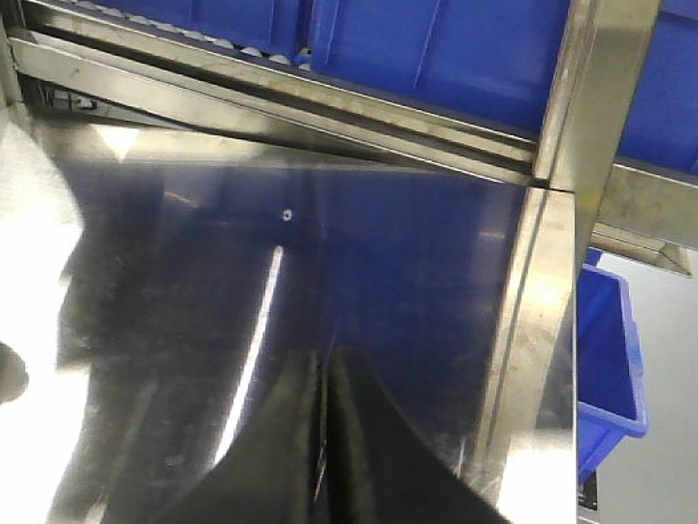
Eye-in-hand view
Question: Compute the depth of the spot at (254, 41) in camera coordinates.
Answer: 30.4 in.

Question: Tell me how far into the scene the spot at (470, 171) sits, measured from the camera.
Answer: 26.4 in.

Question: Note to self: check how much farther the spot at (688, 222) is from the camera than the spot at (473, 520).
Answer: 23.8 in.

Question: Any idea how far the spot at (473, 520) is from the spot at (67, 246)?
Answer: 20.2 in.

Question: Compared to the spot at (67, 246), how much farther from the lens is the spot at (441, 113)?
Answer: 6.1 in.

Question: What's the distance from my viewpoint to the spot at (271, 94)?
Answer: 27.6 in.

